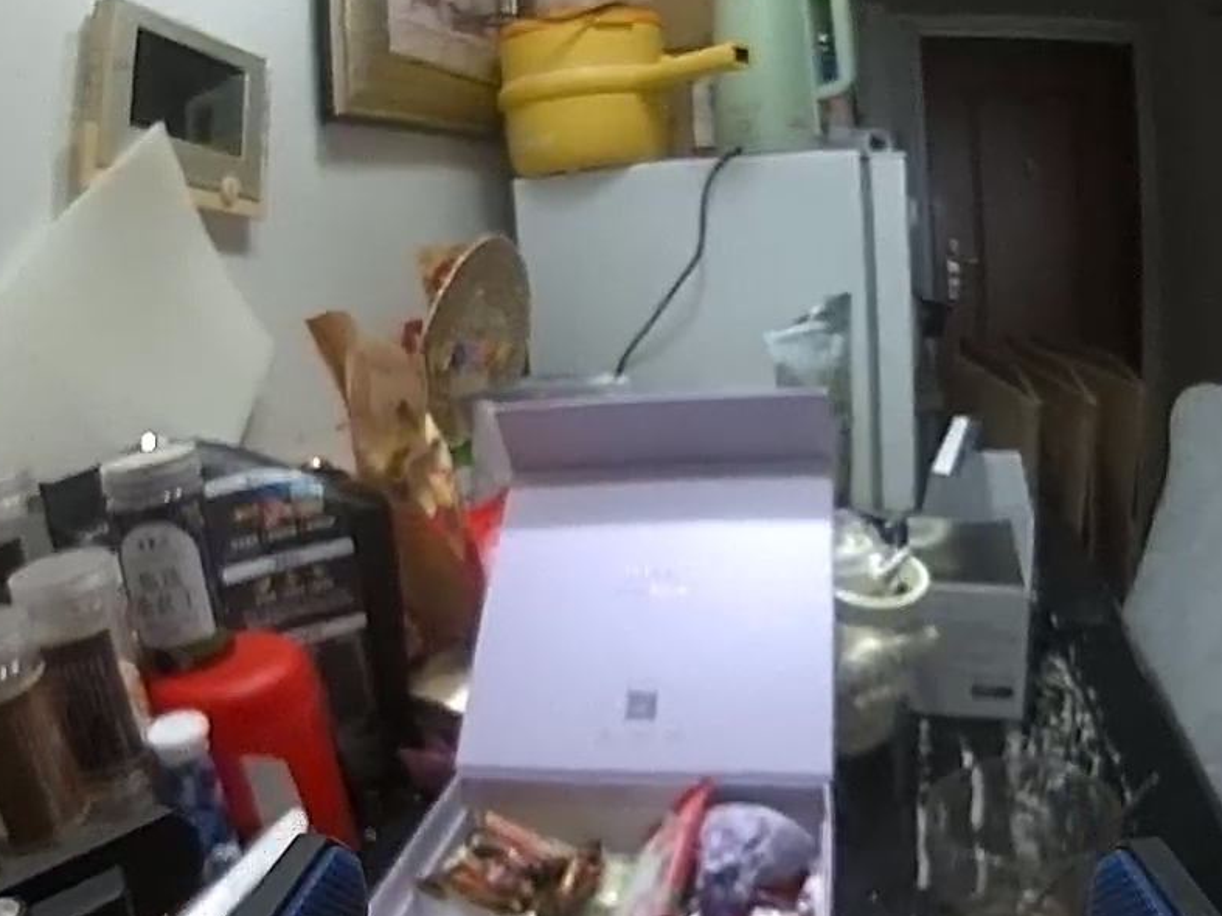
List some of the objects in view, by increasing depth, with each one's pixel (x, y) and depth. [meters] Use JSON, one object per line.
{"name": "clear spice jar", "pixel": [72, 603], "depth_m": 0.375}
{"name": "clear spice jar", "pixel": [152, 497], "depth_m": 0.433}
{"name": "red plastic container", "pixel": [263, 696], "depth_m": 0.463}
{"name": "yellow pot", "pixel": [581, 90], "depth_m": 1.073}
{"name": "white refrigerator", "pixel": [786, 235], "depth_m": 1.142}

